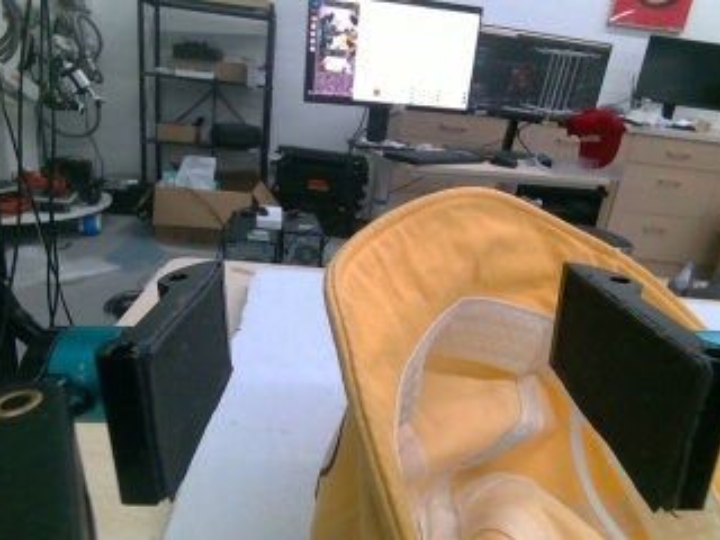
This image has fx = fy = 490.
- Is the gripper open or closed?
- The gripper is open.
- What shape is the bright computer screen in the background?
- The bright screen is rectangular.
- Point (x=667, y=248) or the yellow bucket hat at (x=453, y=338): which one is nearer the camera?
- The yellow bucket hat at (x=453, y=338).
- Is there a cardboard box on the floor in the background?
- Yes, there is.
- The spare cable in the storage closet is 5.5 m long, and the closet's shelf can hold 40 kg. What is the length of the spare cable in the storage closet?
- The spare cable is 5.5 m long.
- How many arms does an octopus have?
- Eight arms
